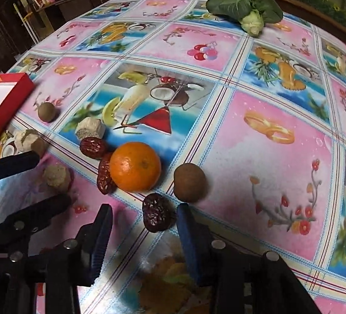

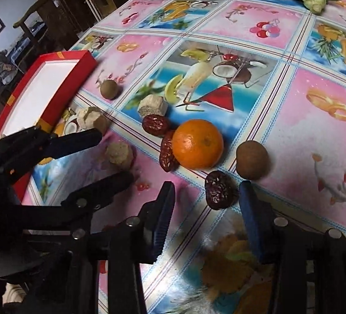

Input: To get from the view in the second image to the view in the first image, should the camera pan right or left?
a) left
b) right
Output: b) right
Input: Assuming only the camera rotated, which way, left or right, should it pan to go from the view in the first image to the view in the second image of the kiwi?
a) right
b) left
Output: b) left
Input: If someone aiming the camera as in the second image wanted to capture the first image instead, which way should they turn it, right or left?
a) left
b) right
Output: b) right
